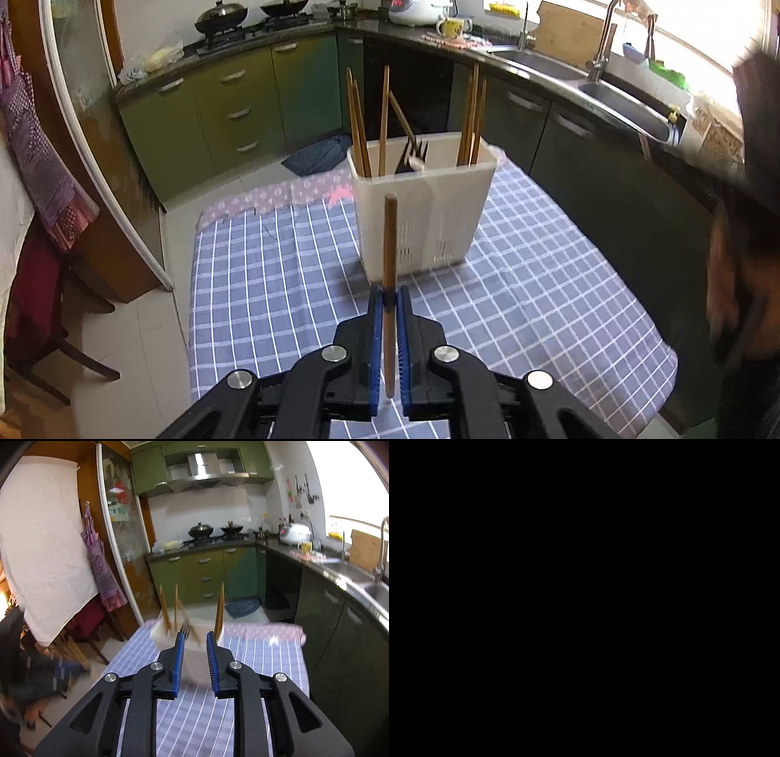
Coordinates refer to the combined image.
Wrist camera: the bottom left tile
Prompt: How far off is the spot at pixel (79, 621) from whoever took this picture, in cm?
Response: 103.9

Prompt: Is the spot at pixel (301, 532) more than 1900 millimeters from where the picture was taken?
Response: No.

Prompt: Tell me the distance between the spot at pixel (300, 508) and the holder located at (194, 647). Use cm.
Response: 180.2

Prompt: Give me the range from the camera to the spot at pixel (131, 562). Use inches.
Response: 52.8

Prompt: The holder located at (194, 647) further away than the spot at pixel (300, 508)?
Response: No.

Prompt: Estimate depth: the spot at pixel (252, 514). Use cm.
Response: 178.2

